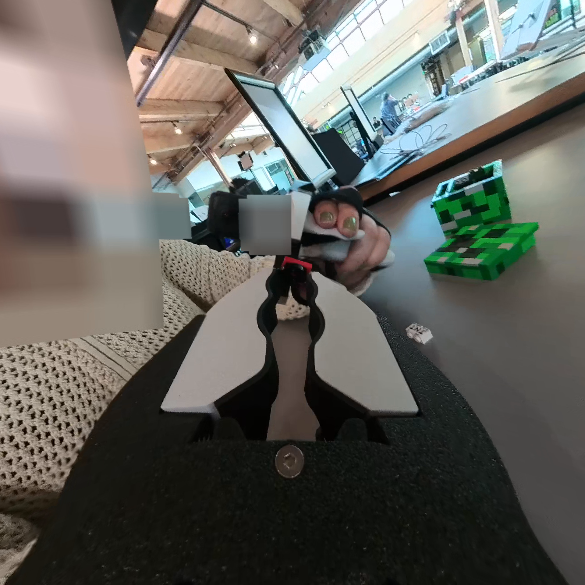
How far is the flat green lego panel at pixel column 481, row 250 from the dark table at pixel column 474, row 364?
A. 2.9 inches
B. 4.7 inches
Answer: B
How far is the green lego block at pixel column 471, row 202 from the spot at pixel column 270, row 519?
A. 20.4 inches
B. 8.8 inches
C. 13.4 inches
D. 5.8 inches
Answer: C
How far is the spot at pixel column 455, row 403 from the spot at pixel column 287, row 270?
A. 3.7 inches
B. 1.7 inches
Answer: A
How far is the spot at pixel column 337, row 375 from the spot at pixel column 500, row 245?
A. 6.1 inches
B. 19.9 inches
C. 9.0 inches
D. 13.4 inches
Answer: C
